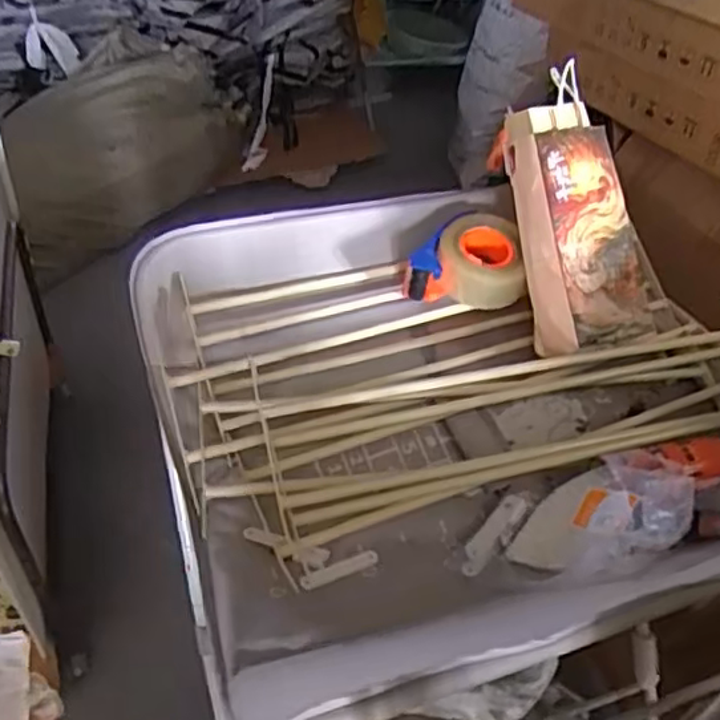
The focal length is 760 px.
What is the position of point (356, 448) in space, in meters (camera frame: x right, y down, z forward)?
(-0.004, 0.110, 0.942)

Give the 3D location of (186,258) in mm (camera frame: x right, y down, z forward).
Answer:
(-236, -138, 1032)

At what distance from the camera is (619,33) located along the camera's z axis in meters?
1.338

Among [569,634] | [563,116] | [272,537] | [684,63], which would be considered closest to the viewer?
[569,634]

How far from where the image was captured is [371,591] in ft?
2.687

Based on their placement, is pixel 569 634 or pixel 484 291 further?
pixel 484 291

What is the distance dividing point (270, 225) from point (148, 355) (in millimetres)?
244

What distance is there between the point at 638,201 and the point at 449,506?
87.0 centimetres

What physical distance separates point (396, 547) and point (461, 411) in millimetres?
207

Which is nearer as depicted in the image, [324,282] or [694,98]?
[324,282]

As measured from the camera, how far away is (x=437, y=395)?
960 mm

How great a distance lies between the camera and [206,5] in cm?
264.5

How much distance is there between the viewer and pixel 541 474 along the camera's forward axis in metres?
0.946

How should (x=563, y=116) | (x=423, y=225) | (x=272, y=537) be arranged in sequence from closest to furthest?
(x=272, y=537) < (x=563, y=116) < (x=423, y=225)

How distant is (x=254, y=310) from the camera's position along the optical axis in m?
1.029

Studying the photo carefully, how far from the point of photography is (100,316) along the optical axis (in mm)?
2162

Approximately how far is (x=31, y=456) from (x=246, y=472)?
1.145 m

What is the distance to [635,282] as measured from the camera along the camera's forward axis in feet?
3.305

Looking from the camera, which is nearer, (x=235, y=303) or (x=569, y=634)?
(x=569, y=634)

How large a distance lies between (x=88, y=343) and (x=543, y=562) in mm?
1707

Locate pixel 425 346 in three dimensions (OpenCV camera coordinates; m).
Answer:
(0.092, -0.020, 1.063)

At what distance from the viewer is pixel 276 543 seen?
2.764 feet

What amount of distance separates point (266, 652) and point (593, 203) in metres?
0.675
